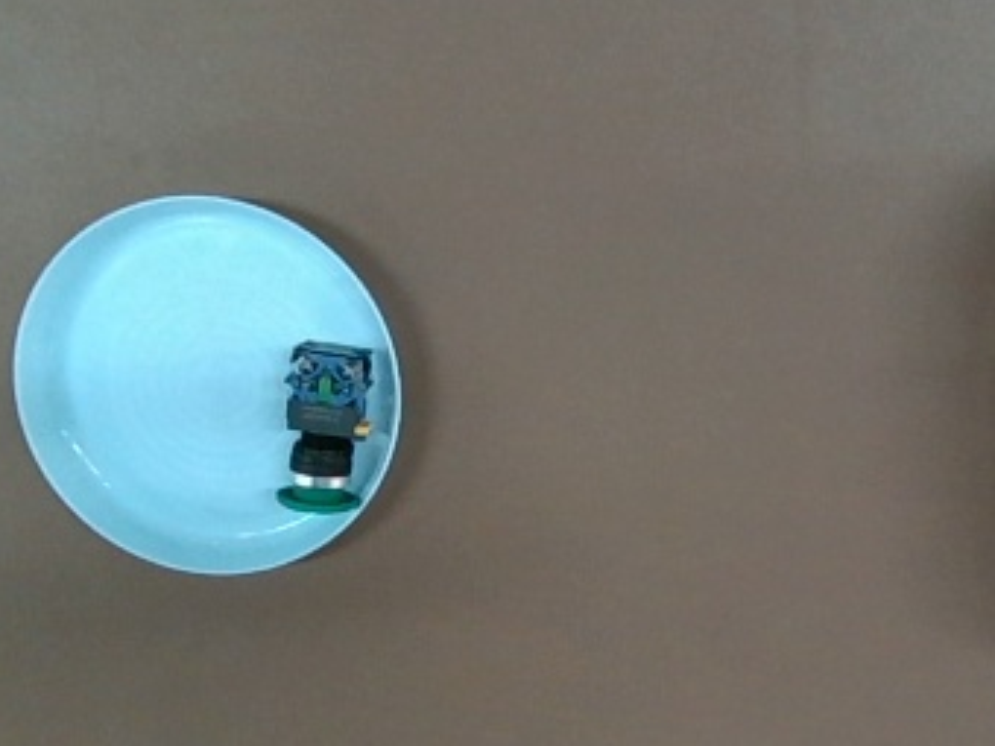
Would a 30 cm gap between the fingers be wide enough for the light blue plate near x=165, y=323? yep
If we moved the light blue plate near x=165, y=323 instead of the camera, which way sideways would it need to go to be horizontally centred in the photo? right
